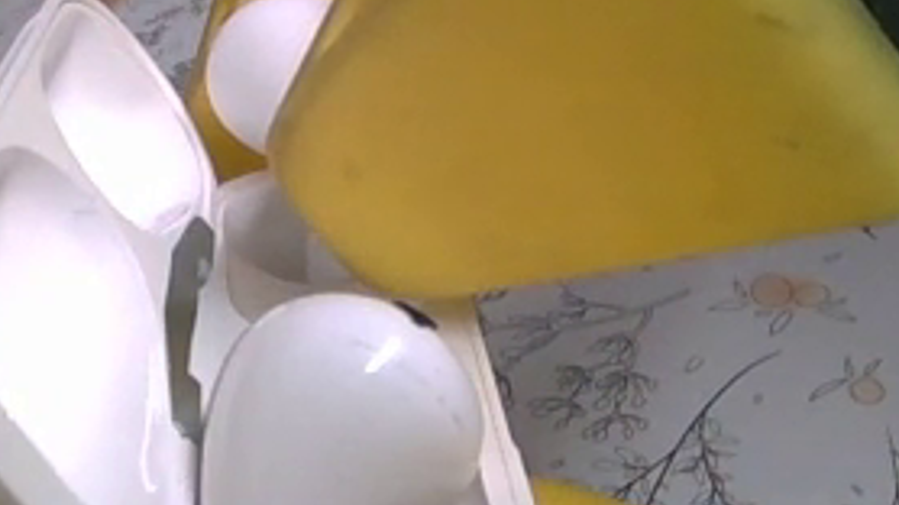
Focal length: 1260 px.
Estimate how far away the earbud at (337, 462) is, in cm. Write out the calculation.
Real size ≈ 1.4 cm
Edges: (202, 462), (476, 462)
Size in pixels = 476 - 202 = 274 px
Depth = focal length × real size / size in pixels = 1260 × 1.4 / 274 = 6.4 cm
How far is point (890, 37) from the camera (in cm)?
6.6
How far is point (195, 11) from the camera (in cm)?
58.0
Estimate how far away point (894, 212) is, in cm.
6.9
